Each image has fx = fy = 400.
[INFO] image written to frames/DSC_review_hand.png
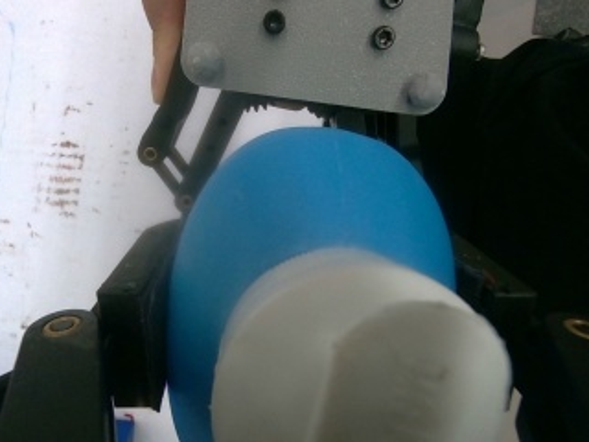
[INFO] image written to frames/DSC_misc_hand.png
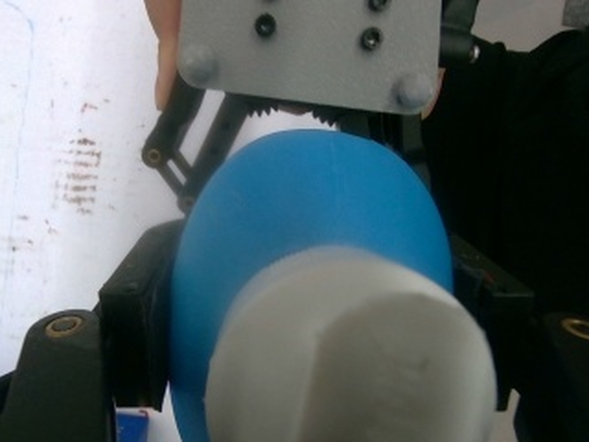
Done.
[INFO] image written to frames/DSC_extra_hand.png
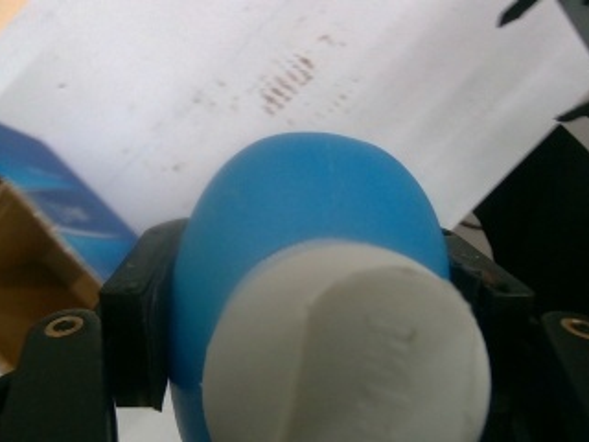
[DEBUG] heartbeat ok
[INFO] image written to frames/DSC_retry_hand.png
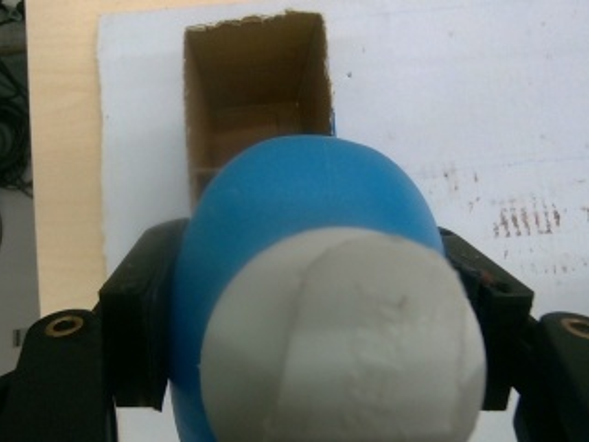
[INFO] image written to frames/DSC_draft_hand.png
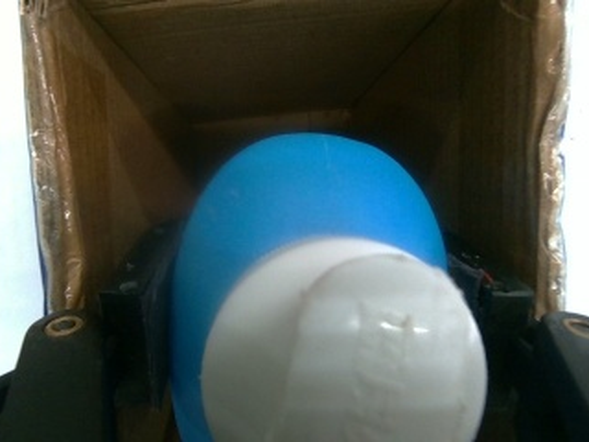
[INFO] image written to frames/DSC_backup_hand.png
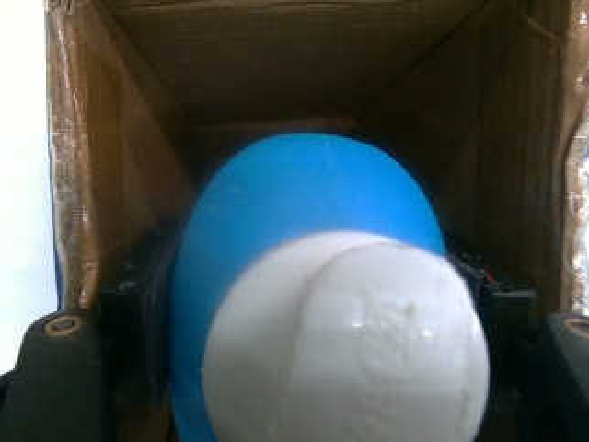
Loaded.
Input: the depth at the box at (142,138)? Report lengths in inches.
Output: Around 3.9 in.
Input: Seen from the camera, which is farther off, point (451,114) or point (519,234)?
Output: Point (451,114) is the farther one.
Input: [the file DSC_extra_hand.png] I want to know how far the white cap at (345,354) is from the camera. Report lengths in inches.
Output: I'd estimate 2.2 in.
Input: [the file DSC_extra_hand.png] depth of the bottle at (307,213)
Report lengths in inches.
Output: Its depth is about 3.0 in.
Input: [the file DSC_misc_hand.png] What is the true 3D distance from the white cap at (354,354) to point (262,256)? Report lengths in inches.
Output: 1.0 in or so.
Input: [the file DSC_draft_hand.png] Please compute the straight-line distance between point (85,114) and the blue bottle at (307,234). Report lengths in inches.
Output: It's about 2.3 in.
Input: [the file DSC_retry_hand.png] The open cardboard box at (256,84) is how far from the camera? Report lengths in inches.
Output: The open cardboard box at (256,84) sits about 14.9 in away.
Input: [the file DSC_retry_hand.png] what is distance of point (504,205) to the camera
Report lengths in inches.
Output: Somewhere near 17.6 in.
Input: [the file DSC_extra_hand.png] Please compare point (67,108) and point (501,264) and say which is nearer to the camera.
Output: I'd say point (67,108).
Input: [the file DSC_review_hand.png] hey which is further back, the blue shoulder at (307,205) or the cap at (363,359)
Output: I think the blue shoulder.
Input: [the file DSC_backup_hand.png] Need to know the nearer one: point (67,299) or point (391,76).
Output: That's point (67,299).
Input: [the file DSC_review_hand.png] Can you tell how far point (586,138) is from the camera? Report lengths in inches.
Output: It's roughly 16.1 in from the lens.
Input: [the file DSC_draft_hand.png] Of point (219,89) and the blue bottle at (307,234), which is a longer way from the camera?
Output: The farther one is point (219,89).
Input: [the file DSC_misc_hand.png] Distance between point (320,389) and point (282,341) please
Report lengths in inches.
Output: roughly 0.3 in
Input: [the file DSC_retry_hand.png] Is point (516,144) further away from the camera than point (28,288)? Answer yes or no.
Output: No.
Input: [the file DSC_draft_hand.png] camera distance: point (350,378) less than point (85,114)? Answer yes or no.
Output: Yes.
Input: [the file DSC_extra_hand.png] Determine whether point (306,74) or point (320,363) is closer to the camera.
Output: It looks like point (320,363) is nearer.
